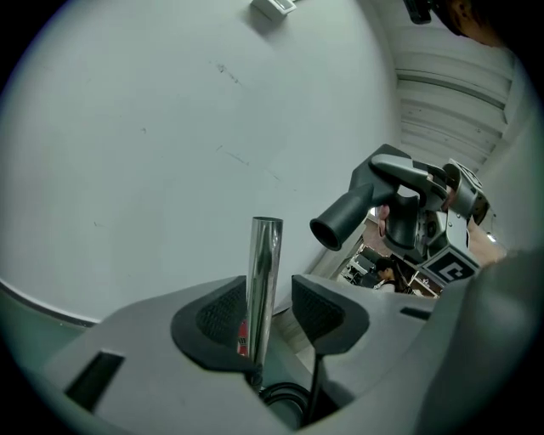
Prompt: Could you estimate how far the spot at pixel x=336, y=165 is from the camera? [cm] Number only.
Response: 54.9

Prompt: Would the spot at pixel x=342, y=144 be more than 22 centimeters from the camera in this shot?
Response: yep

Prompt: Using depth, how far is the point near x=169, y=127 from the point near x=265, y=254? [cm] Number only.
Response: 29.0

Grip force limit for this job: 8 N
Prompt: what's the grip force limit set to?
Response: The grip force limit is 8 N.

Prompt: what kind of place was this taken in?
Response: It looks like an indoor space with pale surfaces and people in the background.

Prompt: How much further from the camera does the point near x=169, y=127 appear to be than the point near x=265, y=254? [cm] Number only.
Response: 5.9

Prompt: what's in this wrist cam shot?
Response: A gripper with dark textured fingers has a shiny upright tube between them, in front of a big pale surface, with a person and a black and grey handheld device off to the right.

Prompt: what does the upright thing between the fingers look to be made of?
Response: Shiny metal

